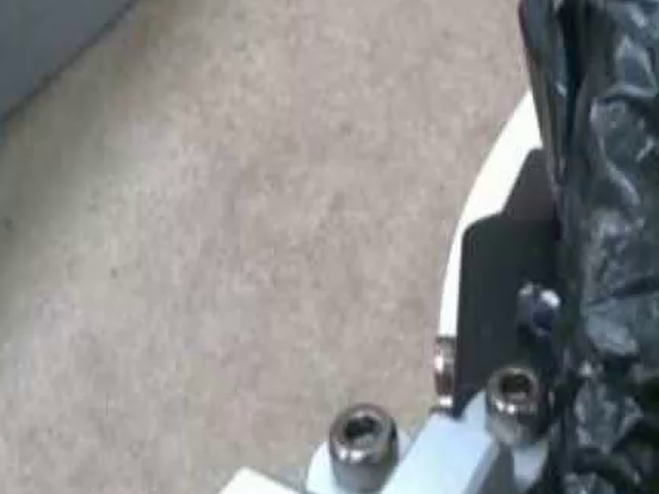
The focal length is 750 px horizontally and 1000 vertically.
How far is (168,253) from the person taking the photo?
1.736 ft

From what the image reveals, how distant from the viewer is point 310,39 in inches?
22.77

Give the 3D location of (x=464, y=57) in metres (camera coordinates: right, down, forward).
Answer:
(0.097, -0.102, 0.529)

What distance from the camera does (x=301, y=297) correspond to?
0.484 meters

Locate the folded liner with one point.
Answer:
[638,163]

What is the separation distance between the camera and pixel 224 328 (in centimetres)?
49.1

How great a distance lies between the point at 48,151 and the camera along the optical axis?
605 millimetres

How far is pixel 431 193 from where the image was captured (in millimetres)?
488

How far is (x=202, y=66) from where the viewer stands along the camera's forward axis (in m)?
0.597

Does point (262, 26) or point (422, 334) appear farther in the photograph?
point (262, 26)

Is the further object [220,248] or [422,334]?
[220,248]

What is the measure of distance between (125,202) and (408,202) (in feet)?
0.668

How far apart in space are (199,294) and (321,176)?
97 mm

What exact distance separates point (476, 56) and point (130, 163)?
255 mm

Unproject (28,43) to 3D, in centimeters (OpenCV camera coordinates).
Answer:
(-22.1, -11.5, 61.1)

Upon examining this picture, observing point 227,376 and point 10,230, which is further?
point 10,230

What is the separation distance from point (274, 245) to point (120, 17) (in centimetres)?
23.9

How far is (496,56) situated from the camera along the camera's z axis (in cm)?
52.0
